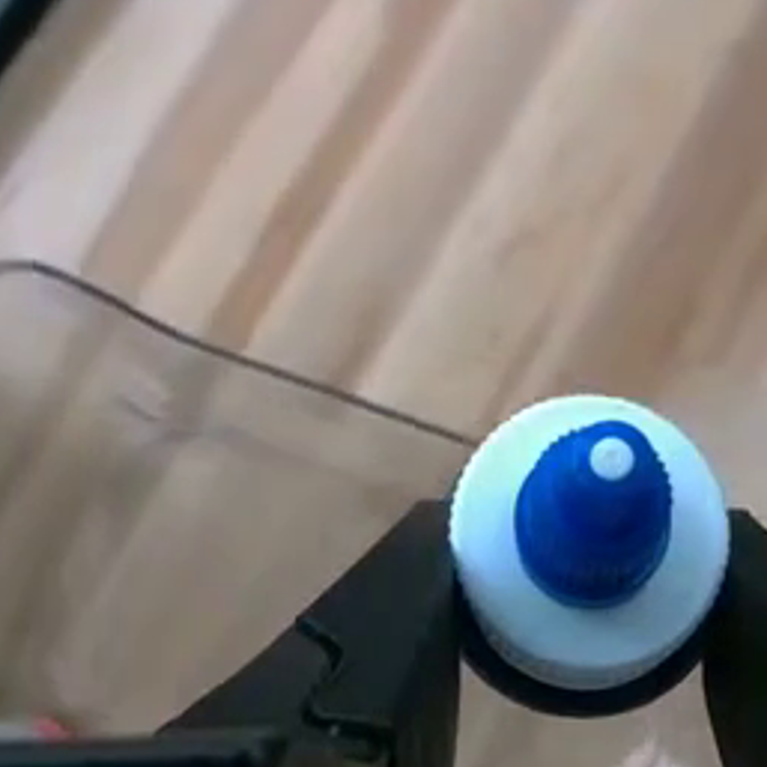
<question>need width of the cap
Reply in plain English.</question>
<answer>The cap has a width of 26 millimeters.</answer>
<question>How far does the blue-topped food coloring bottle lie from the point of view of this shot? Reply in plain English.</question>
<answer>From where the picture was taken, the blue-topped food coloring bottle is about 80 millimeters away.</answer>
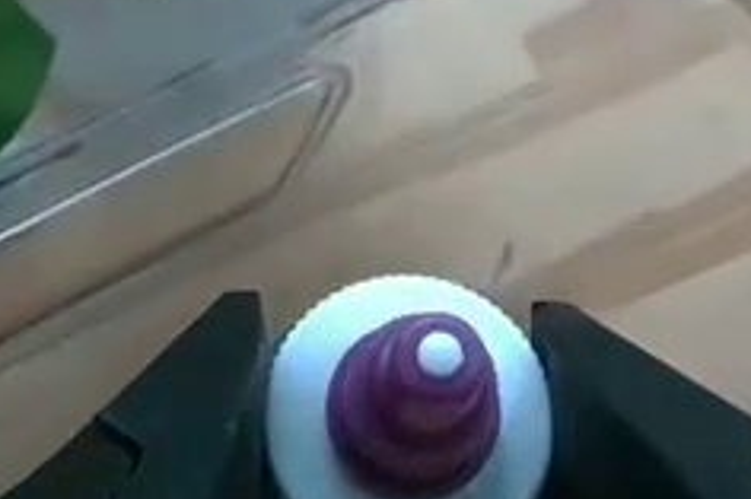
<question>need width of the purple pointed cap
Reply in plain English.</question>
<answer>The purple pointed cap has a width of 15 millimeters.</answer>
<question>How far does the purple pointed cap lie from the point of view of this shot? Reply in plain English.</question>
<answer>From where the picture was taken, the purple pointed cap is about 82 millimeters away.</answer>
